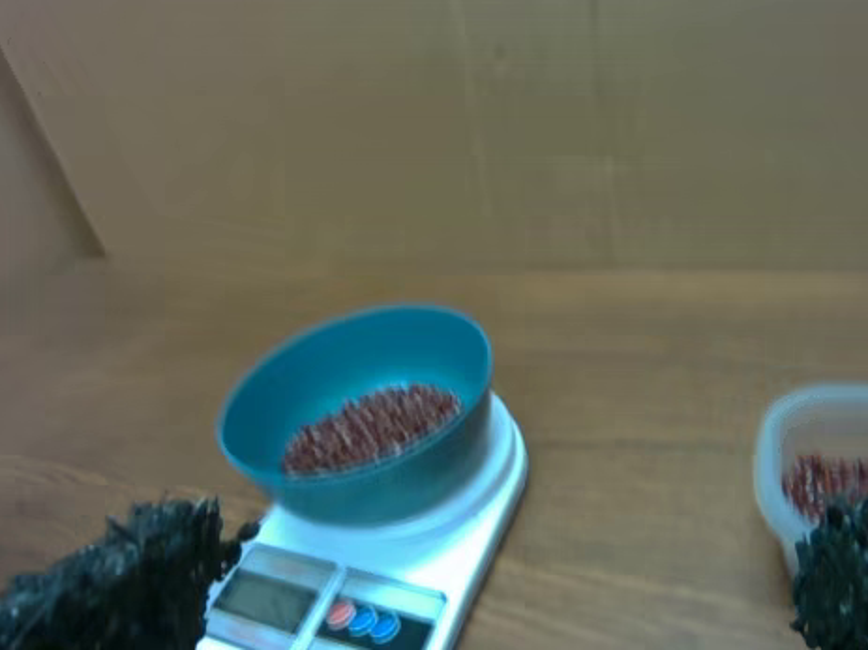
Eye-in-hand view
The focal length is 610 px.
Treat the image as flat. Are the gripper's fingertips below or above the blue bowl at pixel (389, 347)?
In the image, the gripper's fingertips are below the blue bowl at pixel (389, 347).
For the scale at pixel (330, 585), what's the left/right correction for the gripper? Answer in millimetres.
Just about 109 millimetres to the left.
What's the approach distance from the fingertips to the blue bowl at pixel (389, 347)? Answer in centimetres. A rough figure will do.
32 centimetres along the approach axis.
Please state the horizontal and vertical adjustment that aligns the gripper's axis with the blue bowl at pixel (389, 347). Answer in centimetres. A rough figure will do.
It's 10 centimetres to the left and 14 centimetres down in the gripper's frame.
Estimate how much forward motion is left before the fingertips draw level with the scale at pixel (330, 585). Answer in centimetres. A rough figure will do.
The scale at pixel (330, 585) is 18 centimetres ahead.
